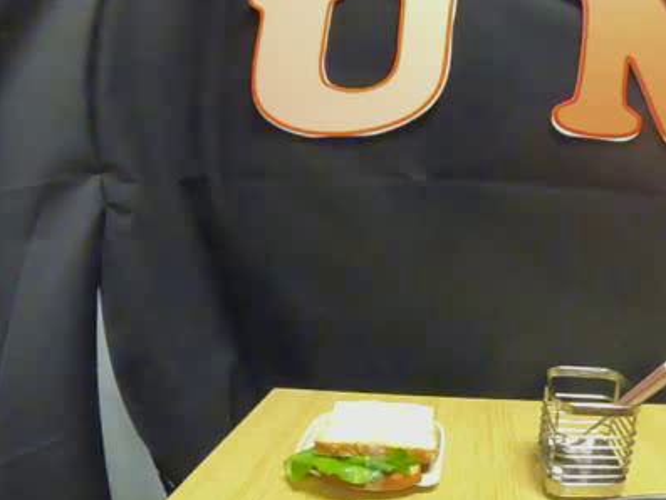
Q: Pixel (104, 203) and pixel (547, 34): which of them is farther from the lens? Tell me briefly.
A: Pixel (104, 203) is more distant.
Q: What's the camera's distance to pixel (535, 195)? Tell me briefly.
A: 26.6 in from the camera.
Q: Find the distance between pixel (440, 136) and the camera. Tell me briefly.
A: Roughly 27.3 in from the viewpoint.
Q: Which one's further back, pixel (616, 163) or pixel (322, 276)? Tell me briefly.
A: That's pixel (322, 276).
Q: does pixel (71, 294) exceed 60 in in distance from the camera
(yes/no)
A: no
